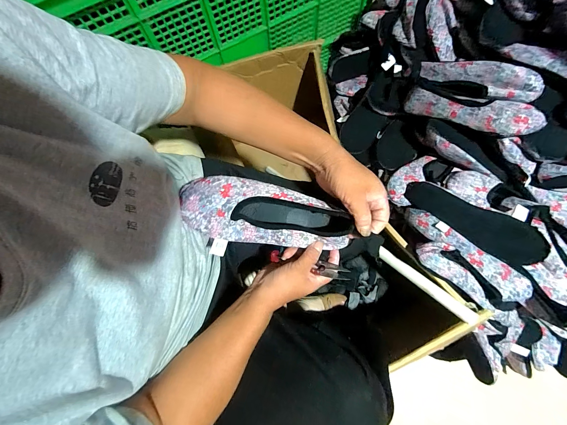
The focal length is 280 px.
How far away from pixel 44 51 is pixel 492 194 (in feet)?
2.53

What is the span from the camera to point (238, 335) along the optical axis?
14.39 inches

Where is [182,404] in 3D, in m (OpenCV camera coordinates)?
(-0.124, 0.236, 0.339)

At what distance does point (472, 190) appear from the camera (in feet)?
1.96

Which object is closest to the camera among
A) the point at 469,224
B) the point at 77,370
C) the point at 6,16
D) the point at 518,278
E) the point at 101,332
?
the point at 6,16

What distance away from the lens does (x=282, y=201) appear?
1.266ft

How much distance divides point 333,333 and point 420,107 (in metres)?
0.52

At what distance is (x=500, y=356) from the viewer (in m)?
0.62

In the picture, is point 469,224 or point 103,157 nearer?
point 103,157

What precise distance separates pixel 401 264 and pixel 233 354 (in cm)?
40.0

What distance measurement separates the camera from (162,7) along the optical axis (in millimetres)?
557

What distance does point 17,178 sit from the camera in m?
0.20

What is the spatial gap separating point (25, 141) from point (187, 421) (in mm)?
344

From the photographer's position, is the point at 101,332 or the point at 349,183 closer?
the point at 101,332

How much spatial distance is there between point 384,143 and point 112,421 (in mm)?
725

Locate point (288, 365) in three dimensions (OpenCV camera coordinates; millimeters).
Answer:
(7, 212, 382)

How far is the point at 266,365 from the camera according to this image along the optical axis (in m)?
0.39

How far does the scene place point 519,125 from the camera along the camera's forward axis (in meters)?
0.51

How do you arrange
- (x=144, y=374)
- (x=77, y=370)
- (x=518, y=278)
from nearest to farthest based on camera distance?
(x=77, y=370)
(x=144, y=374)
(x=518, y=278)

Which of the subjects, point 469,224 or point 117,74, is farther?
point 469,224

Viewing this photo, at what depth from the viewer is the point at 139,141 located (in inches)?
11.88

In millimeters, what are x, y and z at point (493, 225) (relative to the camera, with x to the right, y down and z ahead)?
(421, 26, 553)

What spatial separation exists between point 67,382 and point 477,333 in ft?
2.41
